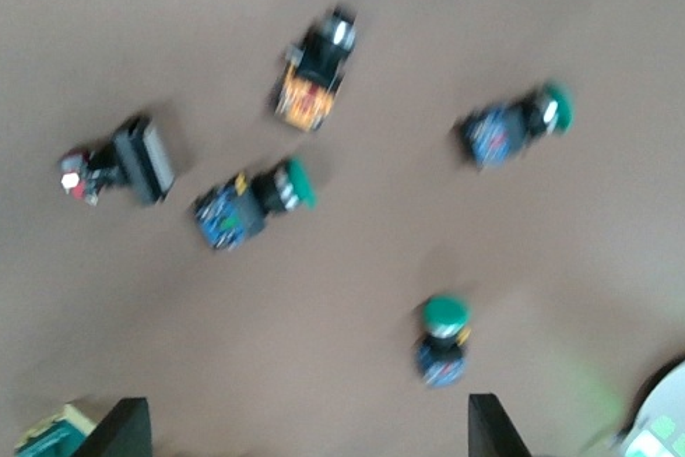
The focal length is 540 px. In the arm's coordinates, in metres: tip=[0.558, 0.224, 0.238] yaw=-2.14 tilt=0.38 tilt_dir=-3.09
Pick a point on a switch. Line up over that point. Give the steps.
Switch: at (53, 436)
Spot straight below the gripper: (247, 156)
Gap right in the picture ≈ -0.161 m
Gap up in the picture ≈ -0.196 m
Picture right, in the arm's axes = (cos(yaw), sin(yaw)) = (cos(-2.14), sin(-2.14)) = (-0.539, -0.842)
Picture up, in the arm's axes = (-sin(yaw), cos(yaw)) = (0.842, -0.539)
Move = gap right × picture right + gap up × picture up = -0.161 × (-0.539, -0.842) + (-0.196) × (0.842, -0.539) = (-0.078, 0.241) m
New position = tip + move = (0.558, 0.224) + (-0.078, 0.241) = (0.480, 0.465) m
Distance to move = √((-0.078)² + 0.241²) = 0.253 m
Lined up to begin with (within 0.02 m)? 0.253 ≥ 0.02, so no
